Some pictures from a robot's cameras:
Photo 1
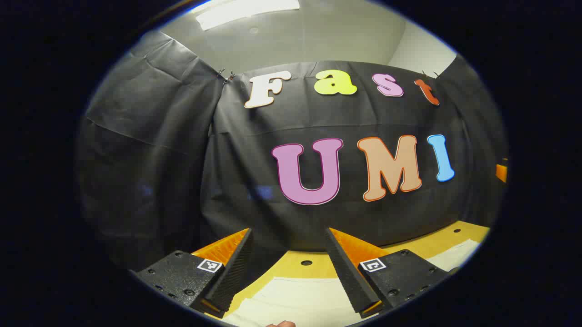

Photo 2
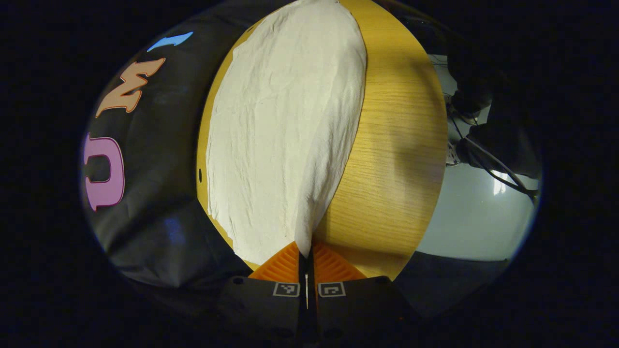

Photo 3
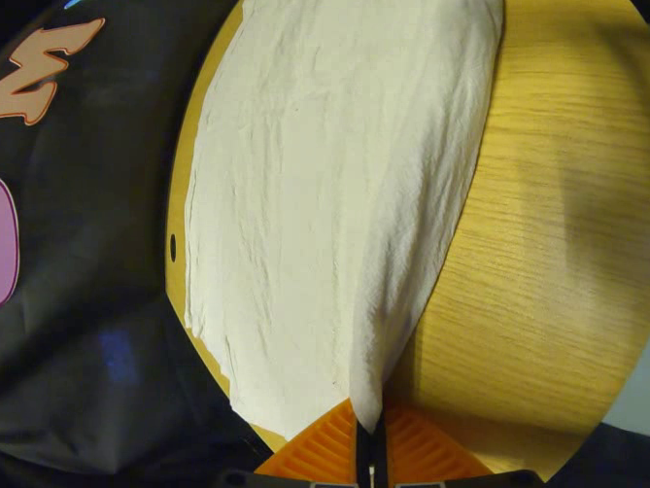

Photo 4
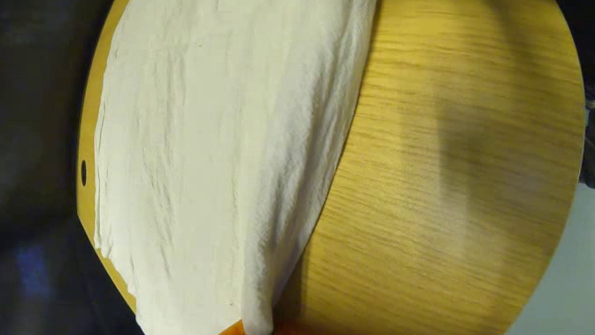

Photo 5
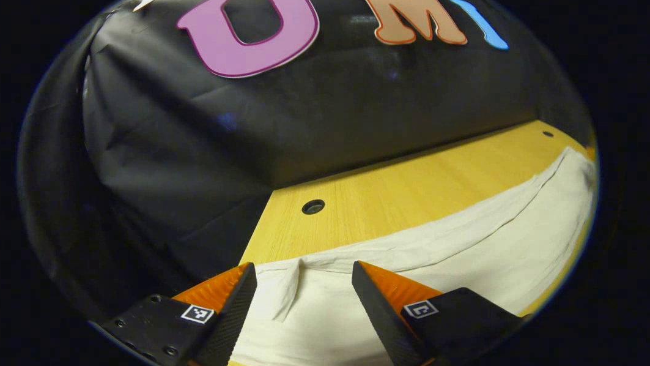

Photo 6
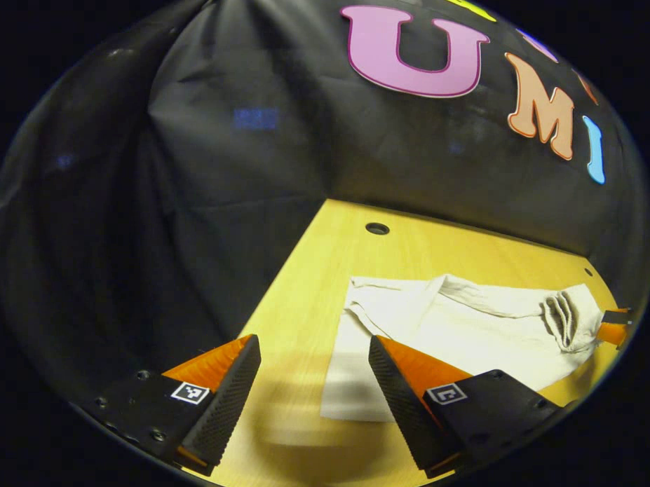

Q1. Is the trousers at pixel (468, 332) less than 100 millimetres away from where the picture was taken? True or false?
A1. false

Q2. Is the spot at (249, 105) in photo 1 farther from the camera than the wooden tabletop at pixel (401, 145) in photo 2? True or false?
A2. true

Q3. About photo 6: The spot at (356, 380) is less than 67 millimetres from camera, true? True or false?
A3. false

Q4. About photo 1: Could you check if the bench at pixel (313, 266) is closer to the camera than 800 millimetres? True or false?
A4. true

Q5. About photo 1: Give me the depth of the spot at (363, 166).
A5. about 557 millimetres

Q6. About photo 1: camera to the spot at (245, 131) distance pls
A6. about 725 millimetres

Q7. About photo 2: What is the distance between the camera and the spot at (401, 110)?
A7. about 76 millimetres

